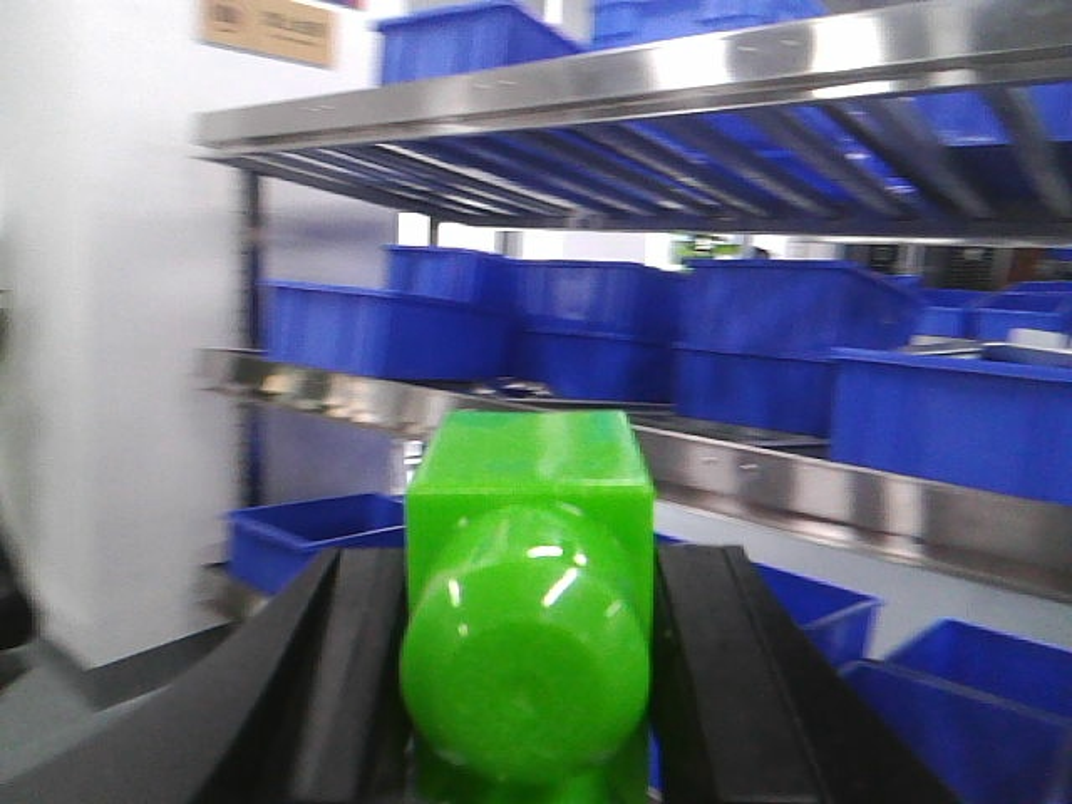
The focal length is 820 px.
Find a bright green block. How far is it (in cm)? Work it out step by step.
Location: (528, 587)
Edges: (407, 607), (652, 607)
Size in the image = 652 - 407 = 245 px
True size ≈ 2.8 cm
Distance = focal length · true size / size in the image = 820 · 2.8 / 245 = 9.4 cm
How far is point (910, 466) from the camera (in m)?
1.059
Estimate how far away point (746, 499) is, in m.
1.151
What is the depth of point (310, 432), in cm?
230.5
